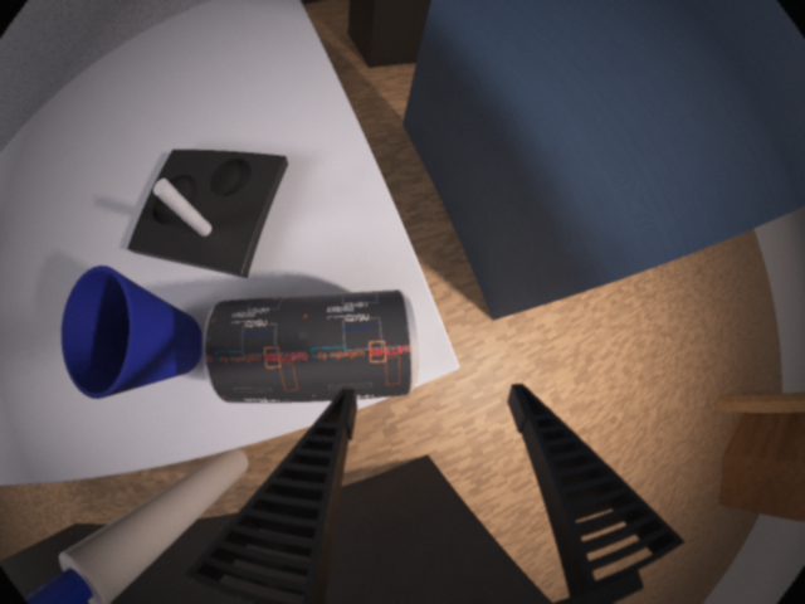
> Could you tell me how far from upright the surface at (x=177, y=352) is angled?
About 7 deg.
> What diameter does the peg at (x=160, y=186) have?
About 0.4 inches.
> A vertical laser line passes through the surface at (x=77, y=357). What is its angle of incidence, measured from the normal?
About 83 deg.
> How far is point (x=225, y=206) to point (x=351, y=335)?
About 6.3 inches.
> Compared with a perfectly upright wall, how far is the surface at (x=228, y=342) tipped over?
About 84 deg.
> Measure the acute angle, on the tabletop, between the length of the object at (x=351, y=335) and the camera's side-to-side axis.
About 5 deg.
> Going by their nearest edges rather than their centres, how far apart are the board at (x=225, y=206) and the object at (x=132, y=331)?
About 1.4 inches.
